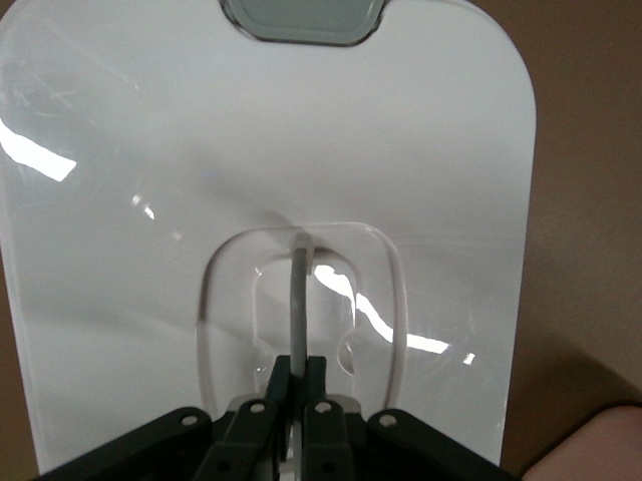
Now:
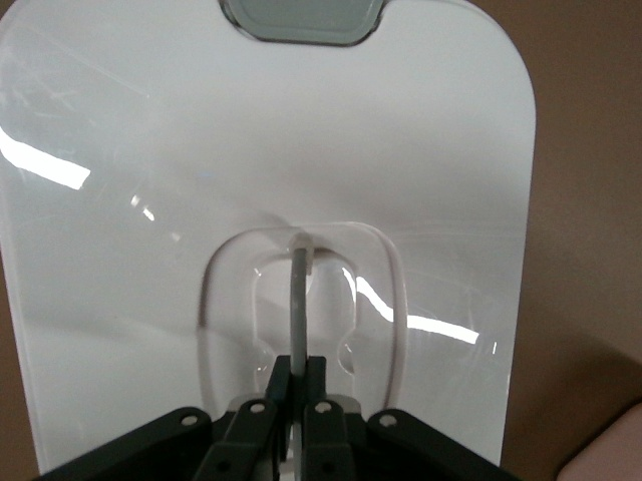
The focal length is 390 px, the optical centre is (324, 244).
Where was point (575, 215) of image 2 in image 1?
[552, 214]
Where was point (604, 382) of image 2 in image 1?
[573, 386]
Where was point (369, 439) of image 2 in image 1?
on the gripper
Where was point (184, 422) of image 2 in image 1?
on the gripper
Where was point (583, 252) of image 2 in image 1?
[558, 251]
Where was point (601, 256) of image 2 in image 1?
[576, 257]
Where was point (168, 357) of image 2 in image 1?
[103, 302]
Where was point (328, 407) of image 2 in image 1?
on the gripper
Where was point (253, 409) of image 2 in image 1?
on the gripper
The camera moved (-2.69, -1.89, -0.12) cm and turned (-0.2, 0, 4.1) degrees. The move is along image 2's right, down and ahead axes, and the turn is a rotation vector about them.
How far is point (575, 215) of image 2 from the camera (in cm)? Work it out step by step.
Match in image 1: (552, 214)
Lens distortion: small
Corrected for the turn = (552, 214) rotated by (0.2, 0, -4.1) degrees = (549, 196)
Disparity in x = 549 - 575 = -26 px
Pixels from centre = 549 - 324 = 225 px
Depth = (focal length × move right - pixels from centre × move ahead) / disparity = (390 × (-2.69) - 225 × (-0.12)) / (-26) = (-1049.1 - (-27)) / (-26) = -1022.1 / (-26) = 39.3 cm
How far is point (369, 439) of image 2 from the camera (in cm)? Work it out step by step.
Match in image 1: it moves with the camera, so can't triangulate
Depth ≈ 10.9 cm
